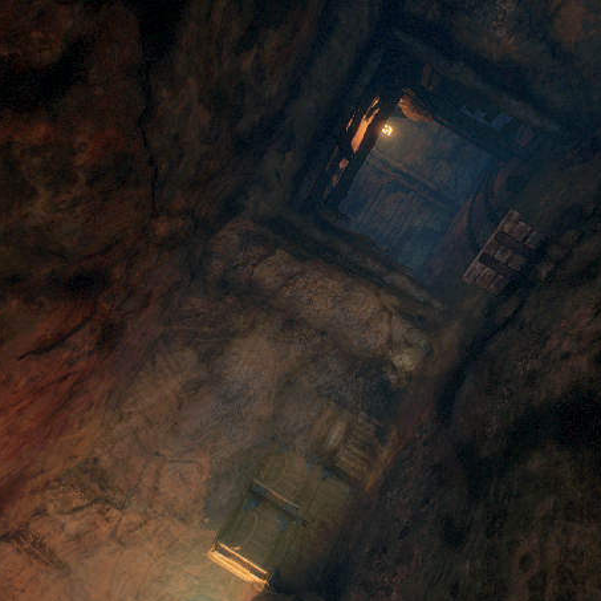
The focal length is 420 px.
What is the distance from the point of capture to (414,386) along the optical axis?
27.2 feet

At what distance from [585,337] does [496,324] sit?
2025 mm

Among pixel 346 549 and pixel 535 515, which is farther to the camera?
pixel 346 549

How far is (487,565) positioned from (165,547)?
8.03 m

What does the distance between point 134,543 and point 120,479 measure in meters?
1.38

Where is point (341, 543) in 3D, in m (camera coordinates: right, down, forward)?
(0.71, 4.16, 6.96)

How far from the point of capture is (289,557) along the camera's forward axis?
262 inches

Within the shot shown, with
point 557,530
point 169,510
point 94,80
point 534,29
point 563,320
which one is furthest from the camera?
point 169,510

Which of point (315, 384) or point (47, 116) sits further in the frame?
point (315, 384)

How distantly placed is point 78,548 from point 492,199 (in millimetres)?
12889

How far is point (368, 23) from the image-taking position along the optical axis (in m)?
8.43

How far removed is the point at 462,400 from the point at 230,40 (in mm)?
5421

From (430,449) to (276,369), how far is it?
489 centimetres

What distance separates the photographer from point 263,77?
652 cm

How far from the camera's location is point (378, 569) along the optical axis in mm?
4964

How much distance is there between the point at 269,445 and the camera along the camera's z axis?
391 inches

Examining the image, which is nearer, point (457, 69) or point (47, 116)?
point (47, 116)

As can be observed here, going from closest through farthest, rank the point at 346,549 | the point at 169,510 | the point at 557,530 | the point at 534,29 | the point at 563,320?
the point at 557,530, the point at 563,320, the point at 346,549, the point at 534,29, the point at 169,510

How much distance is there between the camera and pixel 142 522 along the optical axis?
858 cm

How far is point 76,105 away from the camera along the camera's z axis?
11.4ft

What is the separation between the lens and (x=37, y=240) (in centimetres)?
416

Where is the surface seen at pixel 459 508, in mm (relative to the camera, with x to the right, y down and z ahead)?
(1694, 2223, 4341)

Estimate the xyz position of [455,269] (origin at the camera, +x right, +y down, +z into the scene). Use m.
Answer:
(4.09, -0.76, 11.18)
